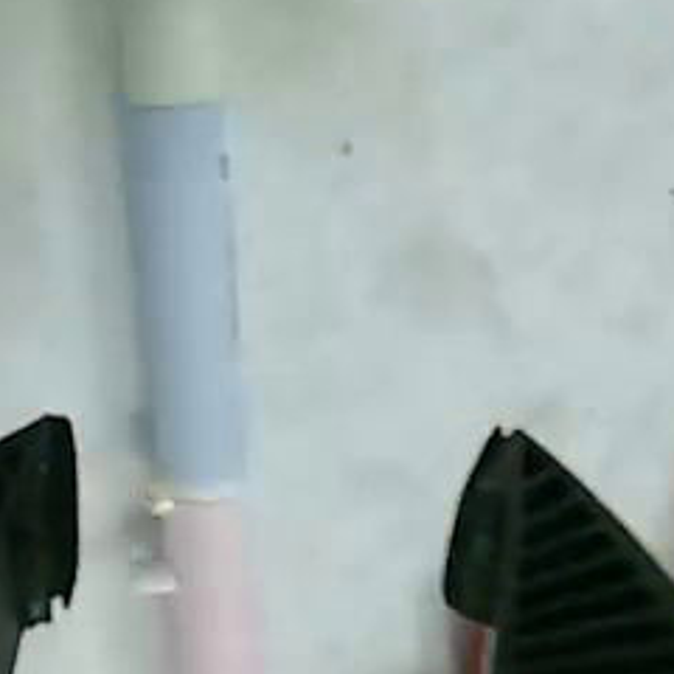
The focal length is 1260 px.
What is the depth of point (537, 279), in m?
0.180
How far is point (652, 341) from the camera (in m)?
0.186
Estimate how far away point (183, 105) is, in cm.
16.1
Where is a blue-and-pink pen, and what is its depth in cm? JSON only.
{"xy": [175, 150], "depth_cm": 16.2}
